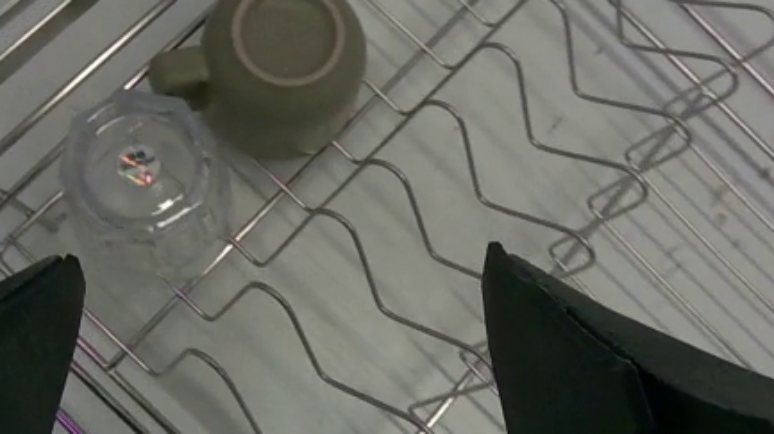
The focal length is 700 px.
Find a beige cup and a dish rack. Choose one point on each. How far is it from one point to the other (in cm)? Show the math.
Beige cup: at (276, 68), depth ≈ 24.4 cm
Dish rack: at (594, 86), depth ≈ 34.8 cm
Offset in the image plane ≈ 15.4 cm
Depth offset = 34.8 − 24.4 = 10.4 cm
Straight-line distance = √(offset in the image plane² + depth offset²) = √(15.4² + 10.4²) = 18.6 cm
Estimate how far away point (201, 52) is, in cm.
25.1
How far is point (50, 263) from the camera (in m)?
0.14
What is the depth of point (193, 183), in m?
0.22
